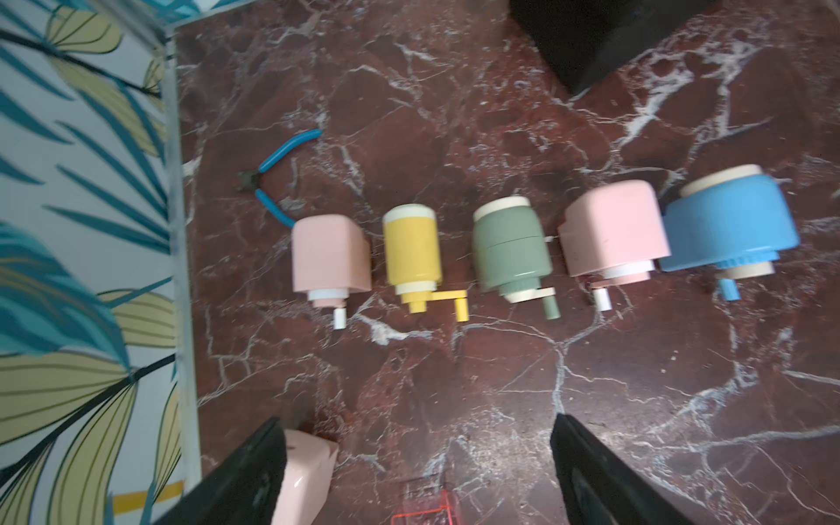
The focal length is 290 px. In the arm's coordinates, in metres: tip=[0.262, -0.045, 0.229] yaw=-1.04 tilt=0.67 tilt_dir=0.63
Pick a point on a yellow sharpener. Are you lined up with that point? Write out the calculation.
Yellow sharpener: pixel (409, 225)
Spot straight below the gripper: (436, 356)
Error right in the picture ≈ -0.018 m
Error up in the picture ≈ 0.107 m
Picture right, in the arm's axes = (cos(yaw), sin(yaw)) = (cos(-1.04), sin(-1.04)) = (0.506, -0.862)
Picture up, in the arm's axes = (-sin(yaw), cos(yaw)) = (0.862, 0.506)
Move = error right × picture right + error up × picture up = -0.018 × (0.506, -0.862) + 0.107 × (0.862, 0.506) = (0.083, 0.070) m
Goal = tip + move = (0.262, -0.045) + (0.083, 0.070) = (0.345, 0.025) m
Distance to move = √(0.083² + 0.070²) = 0.109 m
Lined up (within 0.02 m)? 0.109 ≥ 0.02, so no
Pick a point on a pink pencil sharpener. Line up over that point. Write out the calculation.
Pink pencil sharpener: pixel (614, 239)
Spot straight below the gripper: (436, 356)
Error right in the picture ≈ 0.145 m
Error up in the picture ≈ 0.091 m
Picture right, in the arm's axes = (cos(yaw), sin(yaw)) = (cos(-1.04), sin(-1.04)) = (0.506, -0.862)
Picture up, in the arm's axes = (-sin(yaw), cos(yaw)) = (0.862, 0.506)
Move = error right × picture right + error up × picture up = 0.145 × (0.506, -0.862) + 0.091 × (0.862, 0.506) = (0.152, -0.079) m
Goal = tip + move = (0.262, -0.045) + (0.152, -0.079) = (0.414, -0.124) m
Distance to move = √(0.152² + (-0.079)²) = 0.171 m
Lined up already (within 0.02 m)? 0.171 ≥ 0.02, so no
